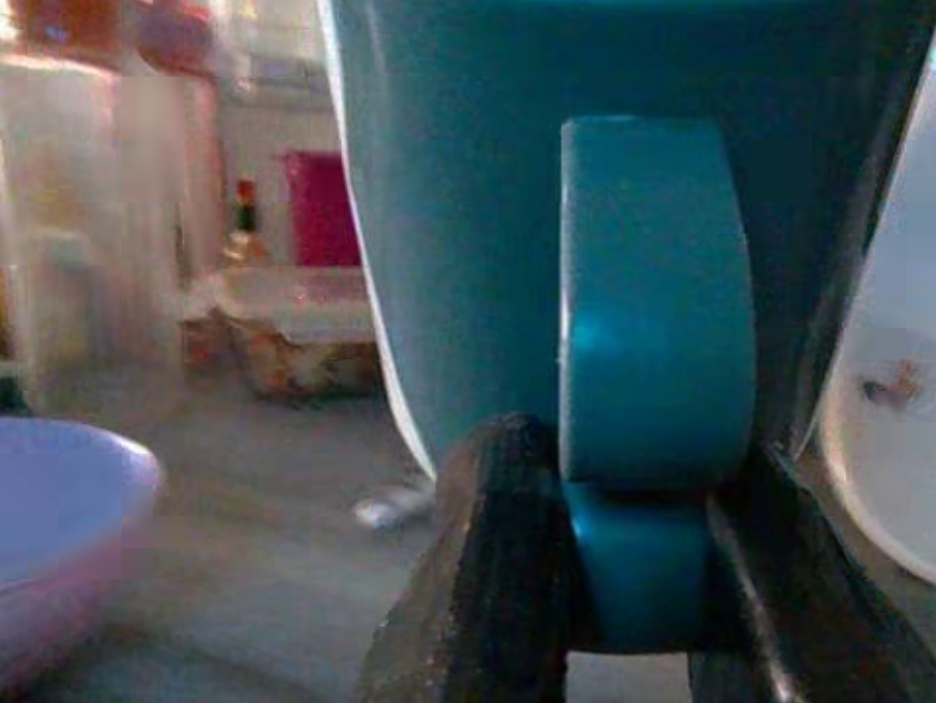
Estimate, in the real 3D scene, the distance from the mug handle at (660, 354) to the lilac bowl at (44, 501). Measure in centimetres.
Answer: It's about 32 centimetres.
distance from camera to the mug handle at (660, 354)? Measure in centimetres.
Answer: The camera is 7 centimetres from the mug handle at (660, 354).
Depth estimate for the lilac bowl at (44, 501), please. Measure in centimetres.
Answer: I'd say 31 centimetres.
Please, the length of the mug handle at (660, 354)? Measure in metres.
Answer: Approximately 0.05 metres.
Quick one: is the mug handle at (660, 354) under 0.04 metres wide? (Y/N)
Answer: Y
